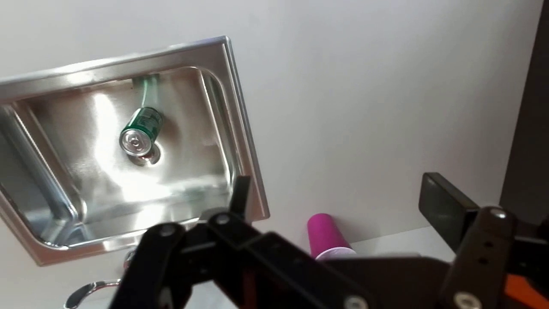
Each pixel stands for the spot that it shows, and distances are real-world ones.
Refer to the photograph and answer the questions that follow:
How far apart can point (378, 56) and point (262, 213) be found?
0.368 m

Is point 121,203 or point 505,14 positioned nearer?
point 505,14

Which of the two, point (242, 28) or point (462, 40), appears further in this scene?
point (462, 40)

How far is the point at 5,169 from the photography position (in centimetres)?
56.2

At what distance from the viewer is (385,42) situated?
51.8 cm

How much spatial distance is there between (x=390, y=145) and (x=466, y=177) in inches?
8.37

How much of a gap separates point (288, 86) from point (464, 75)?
32.2 cm

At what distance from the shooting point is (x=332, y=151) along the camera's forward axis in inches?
23.93

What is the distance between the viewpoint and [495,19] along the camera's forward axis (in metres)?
0.529

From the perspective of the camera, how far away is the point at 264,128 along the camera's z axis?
56.5 centimetres

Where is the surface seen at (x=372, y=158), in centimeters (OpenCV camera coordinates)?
(19.1, 0.4, 62.8)

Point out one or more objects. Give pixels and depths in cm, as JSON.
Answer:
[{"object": "sink", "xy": [239, 120], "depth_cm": 54.7}, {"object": "can", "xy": [145, 125], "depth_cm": 55.9}]

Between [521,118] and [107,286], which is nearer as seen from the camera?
[521,118]

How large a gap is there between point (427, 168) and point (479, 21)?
0.935 feet

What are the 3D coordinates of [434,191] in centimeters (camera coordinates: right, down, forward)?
(7.3, 1.7, 14.7)

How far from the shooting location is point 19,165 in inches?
23.28

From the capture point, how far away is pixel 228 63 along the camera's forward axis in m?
0.500

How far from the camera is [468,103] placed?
59.8 cm
